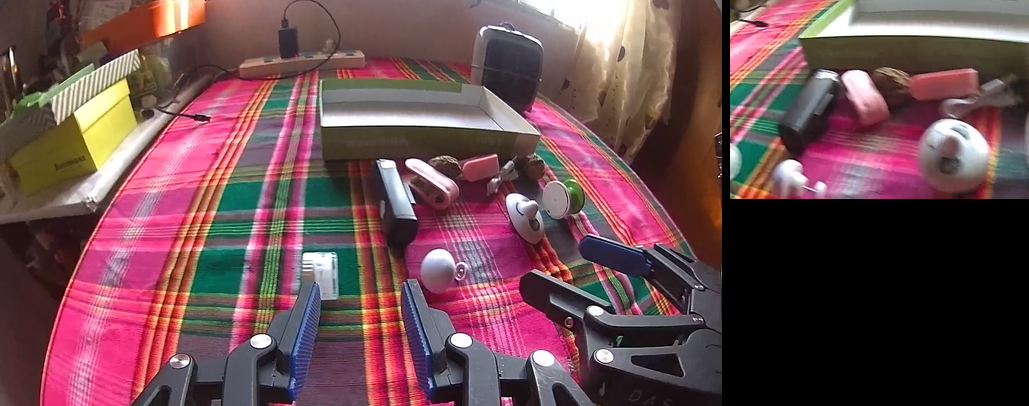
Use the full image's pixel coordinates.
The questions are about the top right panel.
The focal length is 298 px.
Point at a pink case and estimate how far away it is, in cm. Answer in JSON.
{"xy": [864, 97], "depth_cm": 19.7}
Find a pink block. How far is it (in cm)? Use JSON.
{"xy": [943, 83], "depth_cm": 20.0}
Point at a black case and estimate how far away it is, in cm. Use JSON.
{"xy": [809, 112], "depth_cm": 19.0}
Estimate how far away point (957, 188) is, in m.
0.15
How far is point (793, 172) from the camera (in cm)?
15.6
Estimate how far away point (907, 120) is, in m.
0.21
